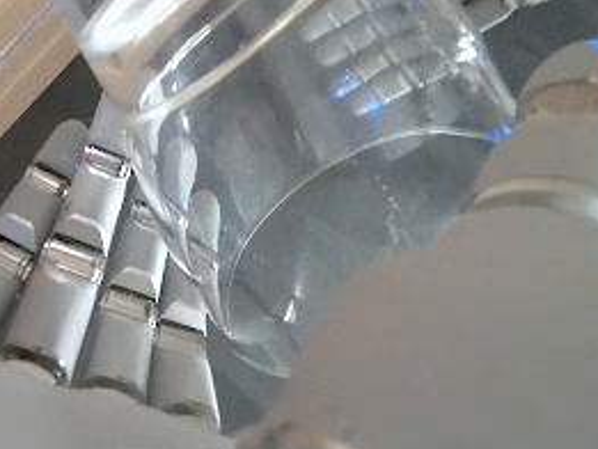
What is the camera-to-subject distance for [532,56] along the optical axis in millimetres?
823

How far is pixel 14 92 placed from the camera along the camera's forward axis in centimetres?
37.1

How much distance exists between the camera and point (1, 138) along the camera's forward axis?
0.469 m

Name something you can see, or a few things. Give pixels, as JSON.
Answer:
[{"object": "glass cup", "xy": [271, 99]}]

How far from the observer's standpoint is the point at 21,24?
0.821 ft

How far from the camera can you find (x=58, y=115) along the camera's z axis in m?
0.501

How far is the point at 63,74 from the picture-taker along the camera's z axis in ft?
1.664
